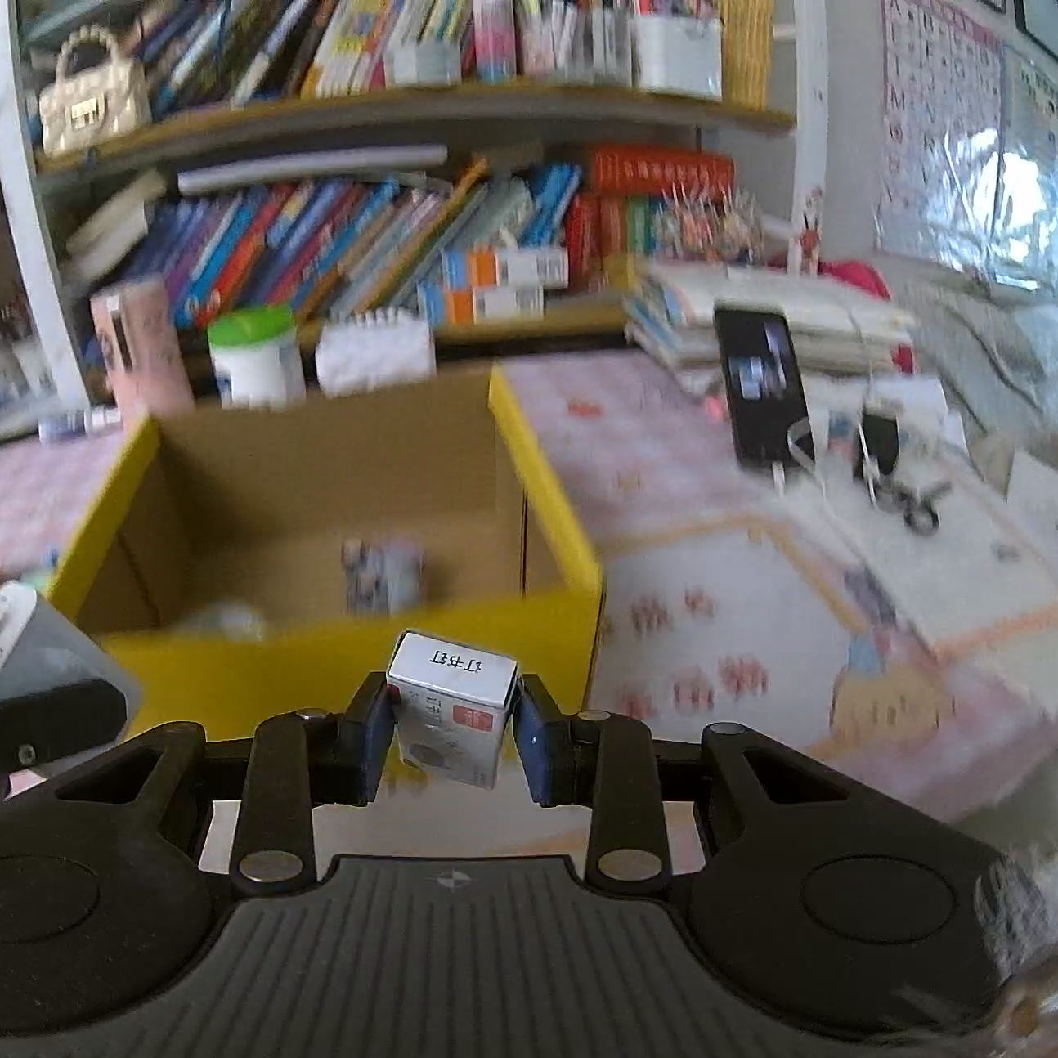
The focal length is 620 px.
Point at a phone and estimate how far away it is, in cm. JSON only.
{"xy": [762, 381], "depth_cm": 48.4}
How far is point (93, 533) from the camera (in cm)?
28.6
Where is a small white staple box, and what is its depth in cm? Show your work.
Location: (453, 704)
Edges: (400, 698), (505, 724)
Apparent span = sqrt((505 - 400)**2 + (724 - 698)**2) = 108 px
True span ~ 2.3 cm
Depth = focal length * true span / apparent span = 620 * 2.3 / 108 = 13.2 cm
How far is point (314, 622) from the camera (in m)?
0.39
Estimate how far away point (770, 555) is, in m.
0.41
